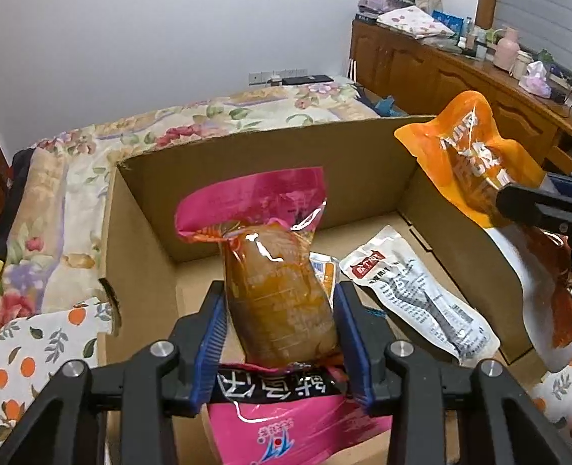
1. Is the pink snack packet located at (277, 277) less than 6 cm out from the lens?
No
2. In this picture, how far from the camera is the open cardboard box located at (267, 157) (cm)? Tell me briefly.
Maybe 24.4 cm.
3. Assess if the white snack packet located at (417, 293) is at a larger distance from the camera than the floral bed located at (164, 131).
No
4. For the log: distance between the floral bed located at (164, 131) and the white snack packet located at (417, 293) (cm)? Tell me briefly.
My estimate is 101.7 cm.
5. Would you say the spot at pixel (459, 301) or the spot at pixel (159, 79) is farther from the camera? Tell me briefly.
It's the spot at pixel (159, 79).
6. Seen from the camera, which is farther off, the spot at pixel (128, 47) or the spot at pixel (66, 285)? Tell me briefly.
the spot at pixel (128, 47)
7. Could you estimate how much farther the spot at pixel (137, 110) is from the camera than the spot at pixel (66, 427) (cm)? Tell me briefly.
Roughly 163.3 cm farther from the camera.
